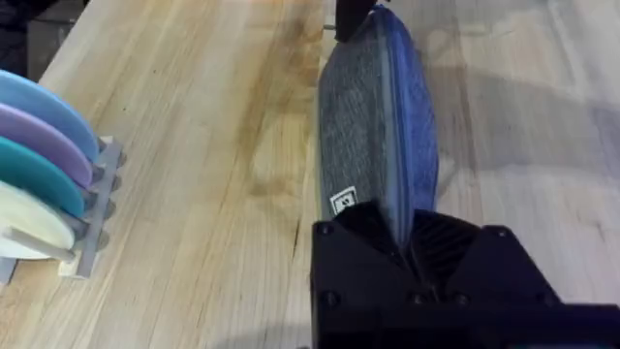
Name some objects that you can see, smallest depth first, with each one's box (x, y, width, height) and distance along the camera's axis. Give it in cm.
1. cream plate: [0, 181, 75, 78], 21.9 cm
2. teal plate: [0, 137, 84, 80], 22.2 cm
3. purple plate: [0, 103, 93, 85], 22.6 cm
4. blue plate: [0, 70, 99, 92], 23.3 cm

